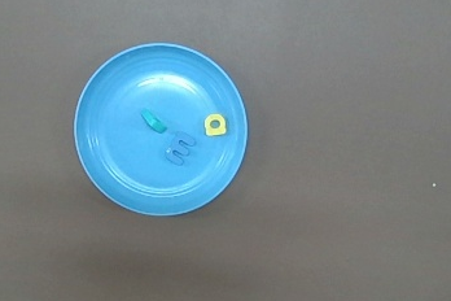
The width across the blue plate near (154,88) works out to 0.198 m.
